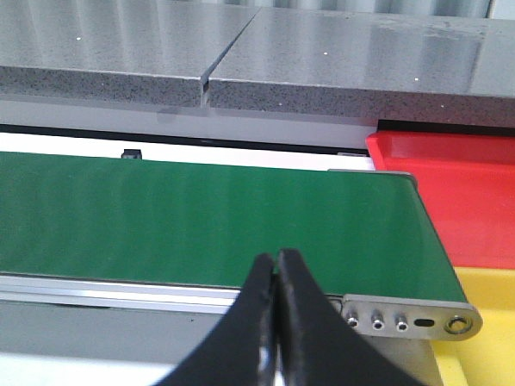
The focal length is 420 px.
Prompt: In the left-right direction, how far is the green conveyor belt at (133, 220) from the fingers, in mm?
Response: left 105mm

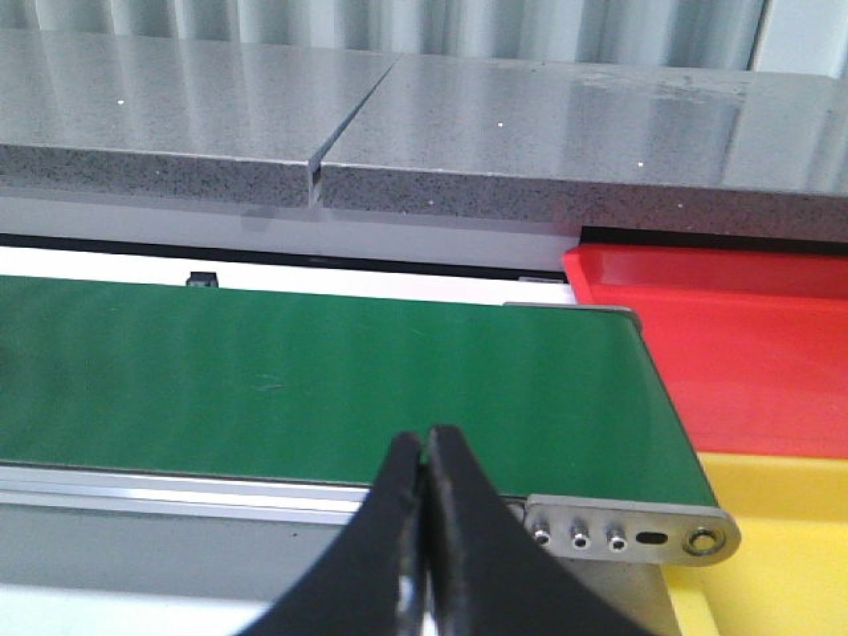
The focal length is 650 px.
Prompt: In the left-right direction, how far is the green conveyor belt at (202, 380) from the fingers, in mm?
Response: left 106mm

